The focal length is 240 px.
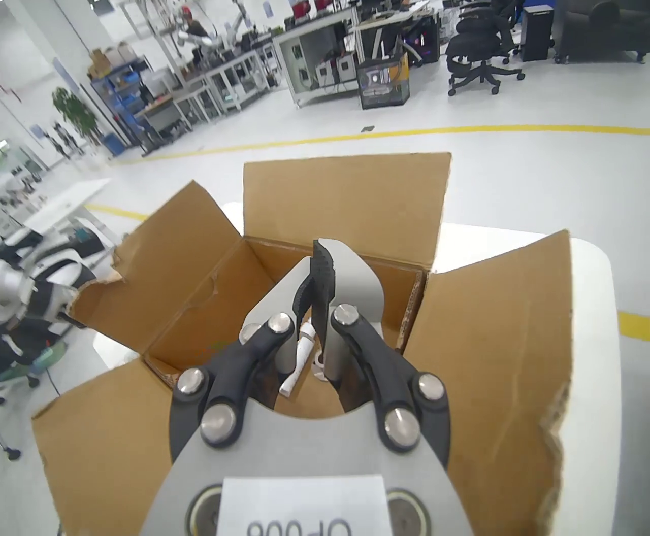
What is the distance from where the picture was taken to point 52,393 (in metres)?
1.323

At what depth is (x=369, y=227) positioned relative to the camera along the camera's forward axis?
29.7cm

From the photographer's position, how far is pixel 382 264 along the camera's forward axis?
11.49 inches

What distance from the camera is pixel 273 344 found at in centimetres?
8.0

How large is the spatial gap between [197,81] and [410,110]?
14.129 ft

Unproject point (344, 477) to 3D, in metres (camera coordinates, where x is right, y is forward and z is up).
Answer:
(0.006, 0.048, -0.045)

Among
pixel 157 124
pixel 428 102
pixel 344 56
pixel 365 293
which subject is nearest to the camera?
pixel 365 293

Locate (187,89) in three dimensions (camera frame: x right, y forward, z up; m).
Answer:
(-2.428, 4.451, 3.203)

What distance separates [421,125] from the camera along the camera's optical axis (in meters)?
2.050

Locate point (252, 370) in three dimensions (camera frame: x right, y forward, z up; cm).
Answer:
(-1.9, 7.3, -3.4)

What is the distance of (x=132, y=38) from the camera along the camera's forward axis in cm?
434.9

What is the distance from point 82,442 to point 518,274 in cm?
38.7

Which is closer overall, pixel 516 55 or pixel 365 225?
pixel 365 225

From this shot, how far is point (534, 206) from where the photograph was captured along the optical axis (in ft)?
3.848

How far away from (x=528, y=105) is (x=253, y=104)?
4.385m

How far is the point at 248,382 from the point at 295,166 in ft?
1.067

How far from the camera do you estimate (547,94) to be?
1.767 metres

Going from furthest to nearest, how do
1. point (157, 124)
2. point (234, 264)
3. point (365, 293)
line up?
point (157, 124) → point (234, 264) → point (365, 293)

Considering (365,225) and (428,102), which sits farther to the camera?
(428,102)

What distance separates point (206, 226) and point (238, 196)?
2.062 metres

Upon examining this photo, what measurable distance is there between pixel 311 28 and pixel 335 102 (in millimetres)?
831

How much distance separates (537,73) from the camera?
2.030 meters

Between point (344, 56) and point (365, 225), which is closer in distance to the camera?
point (365, 225)
